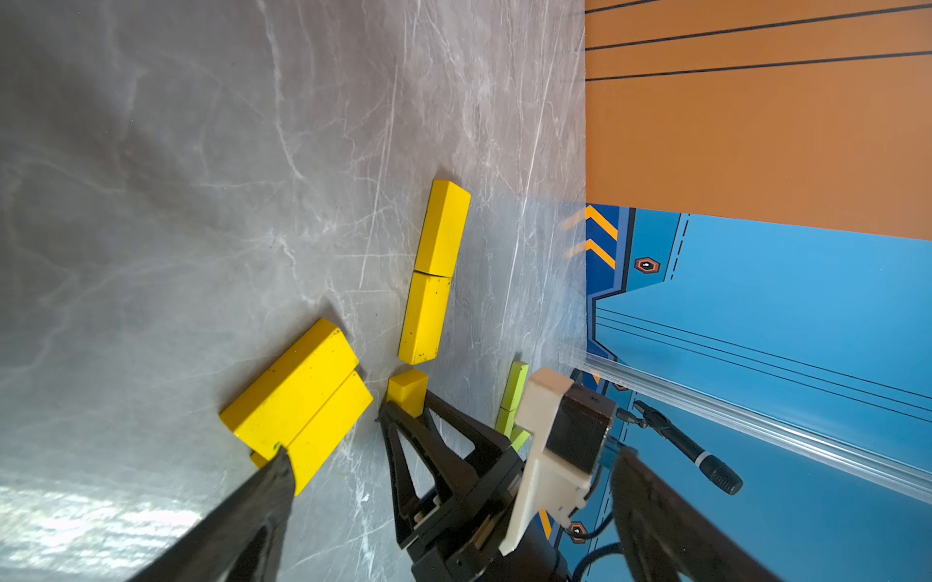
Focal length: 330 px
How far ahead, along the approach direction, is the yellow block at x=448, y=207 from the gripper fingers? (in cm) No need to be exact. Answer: Roughly 16 centimeters.
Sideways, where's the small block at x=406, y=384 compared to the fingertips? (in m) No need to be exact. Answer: 0.03 meters to the left.
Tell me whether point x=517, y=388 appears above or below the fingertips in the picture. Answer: Above.
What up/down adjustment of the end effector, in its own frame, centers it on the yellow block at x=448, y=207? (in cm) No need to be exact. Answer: 3 centimeters up.
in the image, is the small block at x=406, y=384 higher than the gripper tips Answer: Yes.
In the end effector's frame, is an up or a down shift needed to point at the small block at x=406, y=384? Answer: Down.
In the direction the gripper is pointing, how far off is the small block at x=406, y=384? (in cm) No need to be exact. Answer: Roughly 11 centimeters.
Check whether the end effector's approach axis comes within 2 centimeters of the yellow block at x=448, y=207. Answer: No.
